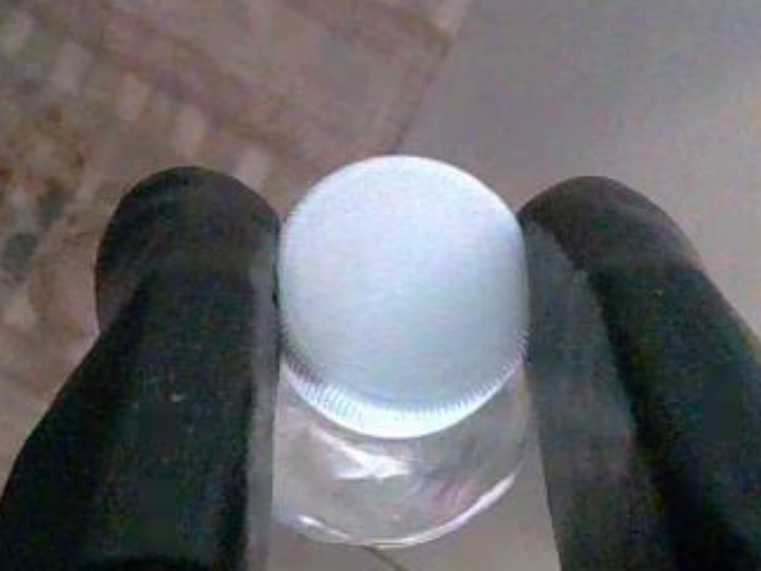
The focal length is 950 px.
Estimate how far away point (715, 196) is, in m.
0.630
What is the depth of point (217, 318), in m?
0.071
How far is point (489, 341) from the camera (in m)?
0.095
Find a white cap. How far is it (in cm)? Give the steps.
Location: (402, 252)
Edges: (392, 158), (415, 435)
Span in pixels = √((415 − 392)² + (435 − 158)²) = 278 px
Actual span ≈ 2.9 cm
Distance from the camera = focal length × actual span / span in pixels = 950 × 2.9 / 278 = 9.9 cm
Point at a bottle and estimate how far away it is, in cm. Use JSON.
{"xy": [402, 412], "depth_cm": 9.5}
